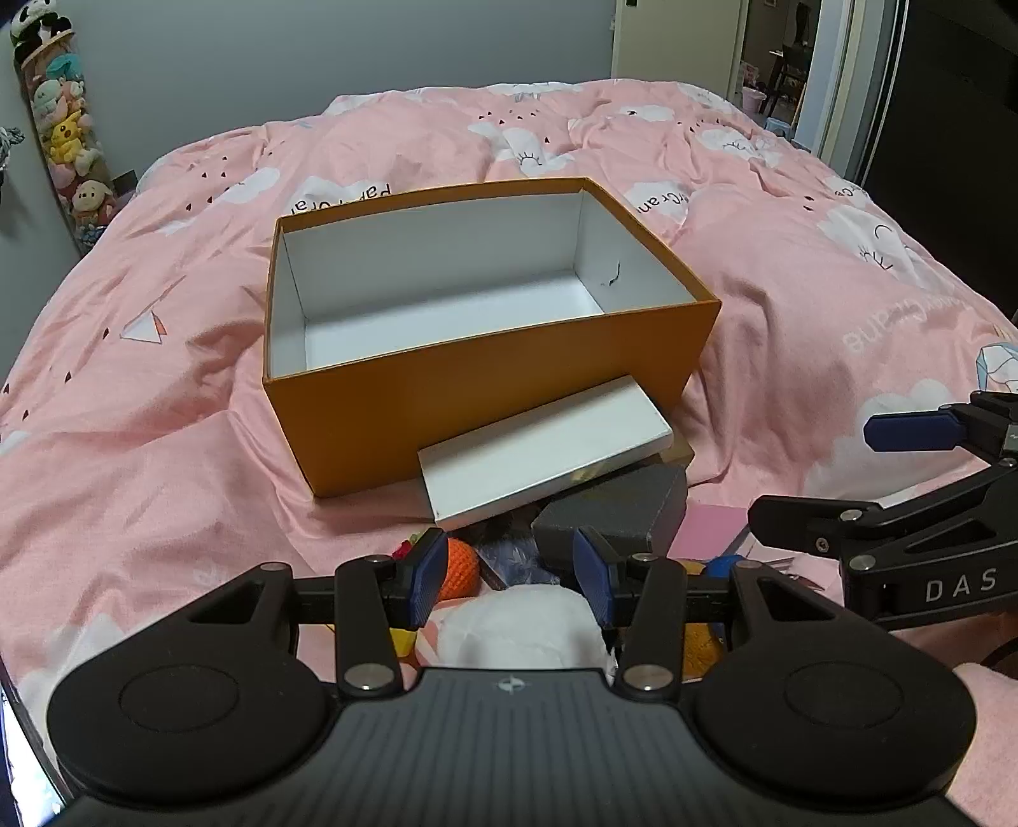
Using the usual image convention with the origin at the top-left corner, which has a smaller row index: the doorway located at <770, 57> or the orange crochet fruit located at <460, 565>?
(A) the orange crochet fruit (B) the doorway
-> B
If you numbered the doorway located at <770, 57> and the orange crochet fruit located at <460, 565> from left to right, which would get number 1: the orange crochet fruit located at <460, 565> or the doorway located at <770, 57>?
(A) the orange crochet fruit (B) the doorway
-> A
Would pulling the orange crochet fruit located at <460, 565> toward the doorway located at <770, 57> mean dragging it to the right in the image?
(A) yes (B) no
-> A
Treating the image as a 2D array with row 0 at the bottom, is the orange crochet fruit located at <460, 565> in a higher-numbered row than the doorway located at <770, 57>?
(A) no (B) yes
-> A
